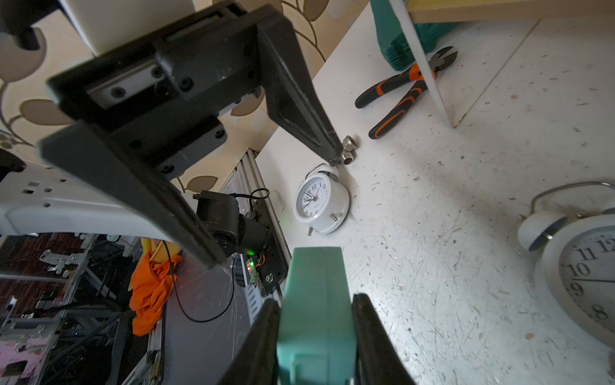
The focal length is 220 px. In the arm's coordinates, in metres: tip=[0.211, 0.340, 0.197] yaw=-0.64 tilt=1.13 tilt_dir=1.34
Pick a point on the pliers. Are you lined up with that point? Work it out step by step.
Pliers: at (398, 114)
Going straight down, the gripper lands at: (431, 317)
Gap right in the image: about 0.020 m (measured in the arm's xy plane; from this camera angle, the point appears left of the landing spot)
Gap up in the image: about 0.238 m
Image right, in the arm's axes = (cos(yaw), sin(yaw)) = (cos(-0.64), sin(-0.64)) = (0.802, -0.597)
Image up, in the arm's axes = (-sin(yaw), cos(yaw)) = (0.597, 0.802)
Move = gap right * image right + gap up * image up = 0.020 * (0.802, -0.597) + 0.238 * (0.597, 0.802) = (0.158, 0.179) m
Target = tip + move = (0.211, 0.340) + (0.158, 0.179) = (0.369, 0.519) m
Length of the move = sqrt(0.158^2 + 0.179^2) = 0.239 m
Lined up (within 0.02 m)? 0.239 >= 0.02, so no
